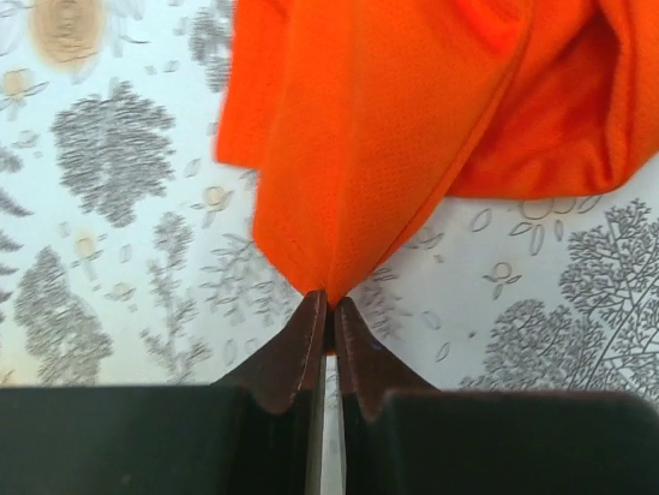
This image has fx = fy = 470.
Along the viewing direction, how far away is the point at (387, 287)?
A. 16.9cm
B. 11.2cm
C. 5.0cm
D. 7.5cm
A. 16.9cm
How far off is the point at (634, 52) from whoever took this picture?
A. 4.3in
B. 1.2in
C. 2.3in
A. 4.3in
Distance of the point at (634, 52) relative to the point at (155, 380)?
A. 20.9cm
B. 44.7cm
A. 20.9cm
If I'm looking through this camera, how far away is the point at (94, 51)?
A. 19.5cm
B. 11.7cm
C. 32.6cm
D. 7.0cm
A. 19.5cm
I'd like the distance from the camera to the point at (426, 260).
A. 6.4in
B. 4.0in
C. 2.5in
A. 6.4in
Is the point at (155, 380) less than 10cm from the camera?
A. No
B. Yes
A. No
